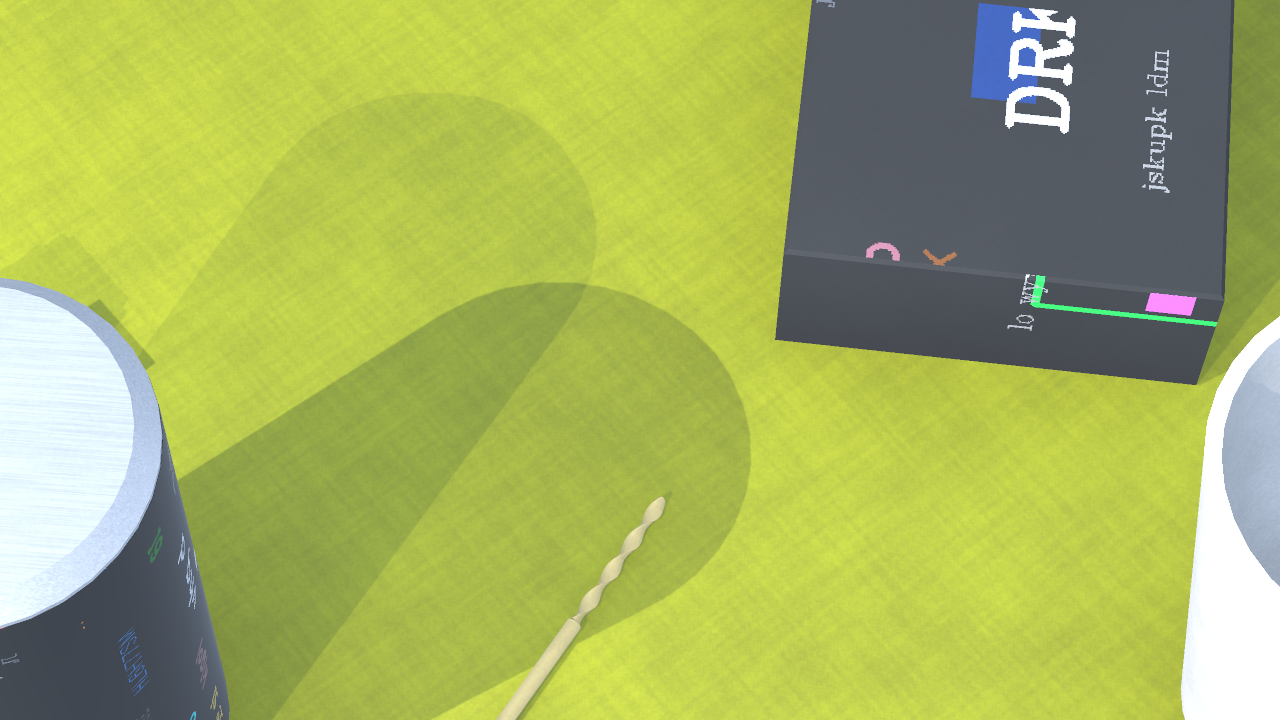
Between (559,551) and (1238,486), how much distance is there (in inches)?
5.45

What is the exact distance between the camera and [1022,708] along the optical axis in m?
0.639

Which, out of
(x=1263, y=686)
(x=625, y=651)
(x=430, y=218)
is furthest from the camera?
(x=430, y=218)

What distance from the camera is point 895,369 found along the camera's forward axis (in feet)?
2.217

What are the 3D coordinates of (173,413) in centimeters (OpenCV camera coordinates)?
(-9.6, 1.1, 66.8)

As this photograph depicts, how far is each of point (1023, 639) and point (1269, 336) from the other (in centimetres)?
10.4

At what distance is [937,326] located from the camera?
2.183 feet

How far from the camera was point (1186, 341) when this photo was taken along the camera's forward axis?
659 mm

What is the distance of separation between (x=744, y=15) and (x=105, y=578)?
9.85 inches

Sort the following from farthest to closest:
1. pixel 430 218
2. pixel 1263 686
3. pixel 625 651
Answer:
pixel 430 218 → pixel 625 651 → pixel 1263 686

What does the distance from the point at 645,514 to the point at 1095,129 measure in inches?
4.75

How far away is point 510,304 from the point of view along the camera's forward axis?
2.238 feet

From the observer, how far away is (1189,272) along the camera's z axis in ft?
2.119

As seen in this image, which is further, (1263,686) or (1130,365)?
(1130,365)

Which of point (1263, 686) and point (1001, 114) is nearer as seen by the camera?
point (1263, 686)

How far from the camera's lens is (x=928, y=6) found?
67.7 centimetres

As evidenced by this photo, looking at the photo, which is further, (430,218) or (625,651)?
(430,218)

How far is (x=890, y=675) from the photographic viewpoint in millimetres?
642

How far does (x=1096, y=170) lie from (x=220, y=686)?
203 mm

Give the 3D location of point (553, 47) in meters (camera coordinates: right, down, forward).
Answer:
(-0.019, -0.069, 0.714)

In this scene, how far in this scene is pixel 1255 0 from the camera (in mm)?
723

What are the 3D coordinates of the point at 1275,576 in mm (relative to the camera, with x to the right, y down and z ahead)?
(126, 43, 644)

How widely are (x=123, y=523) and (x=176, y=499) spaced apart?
1.12 inches
